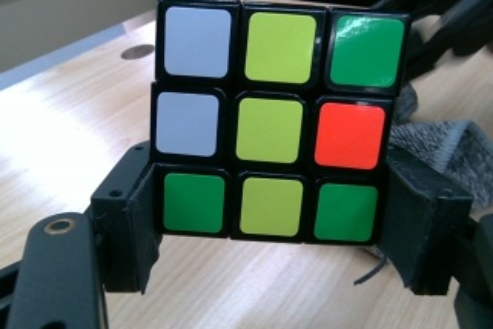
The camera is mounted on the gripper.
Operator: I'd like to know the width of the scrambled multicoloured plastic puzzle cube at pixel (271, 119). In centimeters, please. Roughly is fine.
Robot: approximately 6 centimeters
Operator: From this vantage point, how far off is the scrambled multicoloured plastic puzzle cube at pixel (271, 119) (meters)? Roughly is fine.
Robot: approximately 0.08 meters
